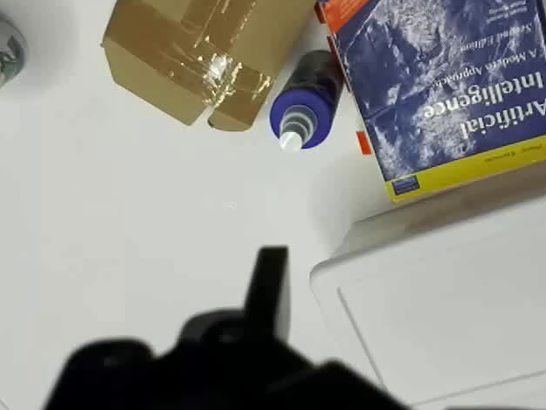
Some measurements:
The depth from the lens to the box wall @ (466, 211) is 56.0 cm.
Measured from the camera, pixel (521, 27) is 53.8 cm away.
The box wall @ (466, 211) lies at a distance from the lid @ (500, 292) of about 8.0 cm.
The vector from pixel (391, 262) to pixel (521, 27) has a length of 23.5 cm.
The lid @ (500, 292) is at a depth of 56.0 cm.
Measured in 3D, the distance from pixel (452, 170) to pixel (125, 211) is 37.4 cm.
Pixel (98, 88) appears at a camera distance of 69.1 cm.
